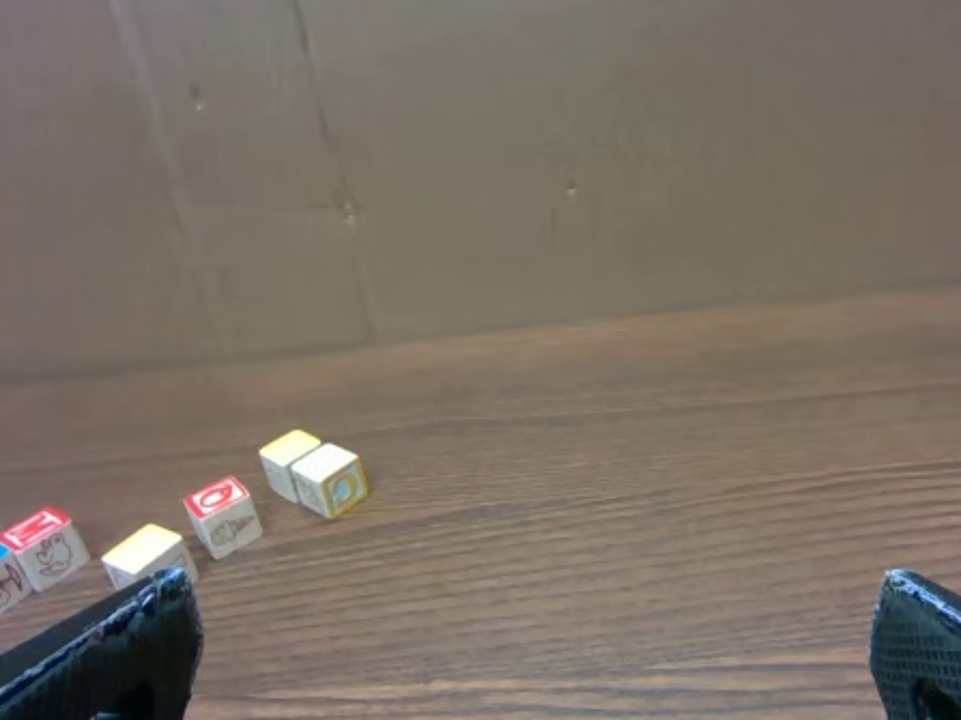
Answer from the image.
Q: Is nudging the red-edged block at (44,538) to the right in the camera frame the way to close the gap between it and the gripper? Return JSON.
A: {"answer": "yes"}
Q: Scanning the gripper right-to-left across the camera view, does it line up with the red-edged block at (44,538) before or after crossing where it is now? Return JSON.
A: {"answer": "after"}
